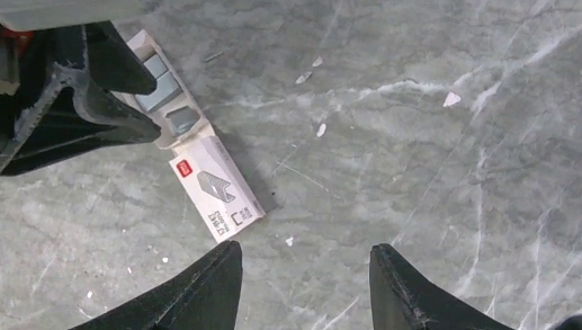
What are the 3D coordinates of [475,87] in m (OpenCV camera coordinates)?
(0.103, -0.043, 0.267)

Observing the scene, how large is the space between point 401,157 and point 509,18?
9.5cm

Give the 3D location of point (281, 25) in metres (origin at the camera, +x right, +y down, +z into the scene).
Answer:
(-0.005, -0.081, 0.289)

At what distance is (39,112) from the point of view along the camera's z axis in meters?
0.170

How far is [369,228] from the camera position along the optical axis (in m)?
0.279

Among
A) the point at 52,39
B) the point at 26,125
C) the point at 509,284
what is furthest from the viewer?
the point at 509,284

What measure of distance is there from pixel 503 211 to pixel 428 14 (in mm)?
118

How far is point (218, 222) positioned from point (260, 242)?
0.031 meters

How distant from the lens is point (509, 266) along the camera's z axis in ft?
0.864

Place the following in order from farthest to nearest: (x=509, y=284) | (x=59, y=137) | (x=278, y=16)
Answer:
(x=278, y=16) > (x=509, y=284) > (x=59, y=137)

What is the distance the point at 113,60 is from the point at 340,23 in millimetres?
125

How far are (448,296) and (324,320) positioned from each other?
0.657 ft

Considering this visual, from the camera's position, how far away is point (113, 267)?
0.311 meters

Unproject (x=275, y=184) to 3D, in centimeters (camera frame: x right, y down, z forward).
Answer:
(-0.9, 1.2, 29.0)

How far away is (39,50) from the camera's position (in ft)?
0.507

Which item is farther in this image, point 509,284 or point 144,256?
point 144,256

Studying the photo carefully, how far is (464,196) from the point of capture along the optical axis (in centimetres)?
26.8

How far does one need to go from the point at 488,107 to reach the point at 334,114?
8.6cm

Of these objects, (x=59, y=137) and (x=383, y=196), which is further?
(x=383, y=196)

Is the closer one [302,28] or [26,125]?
[26,125]

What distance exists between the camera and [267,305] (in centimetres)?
29.1

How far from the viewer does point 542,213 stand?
0.853 ft

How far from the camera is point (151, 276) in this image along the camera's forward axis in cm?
30.6
